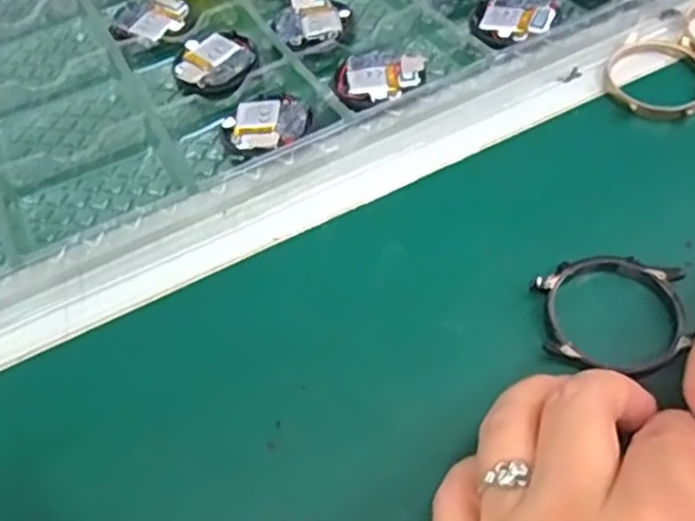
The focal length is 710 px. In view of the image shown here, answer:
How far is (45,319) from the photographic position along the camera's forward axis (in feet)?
0.881

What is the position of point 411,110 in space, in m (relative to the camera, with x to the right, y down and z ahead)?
(0.029, -0.067, 0.315)

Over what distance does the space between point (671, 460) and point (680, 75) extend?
0.210 metres

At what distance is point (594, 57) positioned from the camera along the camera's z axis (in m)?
0.329

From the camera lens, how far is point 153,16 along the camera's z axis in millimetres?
375

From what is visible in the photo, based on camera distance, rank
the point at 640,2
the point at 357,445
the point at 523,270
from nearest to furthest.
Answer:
the point at 357,445 → the point at 523,270 → the point at 640,2

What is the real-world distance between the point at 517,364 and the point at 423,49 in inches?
6.73

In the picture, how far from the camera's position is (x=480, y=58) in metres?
0.328

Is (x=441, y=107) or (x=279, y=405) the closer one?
(x=279, y=405)

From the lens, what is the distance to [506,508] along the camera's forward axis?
182 millimetres

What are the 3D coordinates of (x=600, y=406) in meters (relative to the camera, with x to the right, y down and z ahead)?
(0.069, 0.040, 0.192)

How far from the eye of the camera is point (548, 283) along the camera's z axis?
25.7 centimetres

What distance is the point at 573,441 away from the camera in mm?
183

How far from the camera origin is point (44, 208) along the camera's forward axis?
30.2cm

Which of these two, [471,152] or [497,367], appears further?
[471,152]

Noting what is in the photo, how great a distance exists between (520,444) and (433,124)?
0.533ft

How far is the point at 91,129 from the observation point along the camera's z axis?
1.098 feet

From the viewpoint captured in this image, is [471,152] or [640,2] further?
[640,2]

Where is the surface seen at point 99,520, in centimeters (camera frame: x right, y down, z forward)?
(-8.0, 8.4, 22.7)

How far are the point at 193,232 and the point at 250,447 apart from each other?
3.76 inches

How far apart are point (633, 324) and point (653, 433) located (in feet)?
0.243

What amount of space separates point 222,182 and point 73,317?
0.082 m

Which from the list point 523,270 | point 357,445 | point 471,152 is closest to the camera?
point 357,445
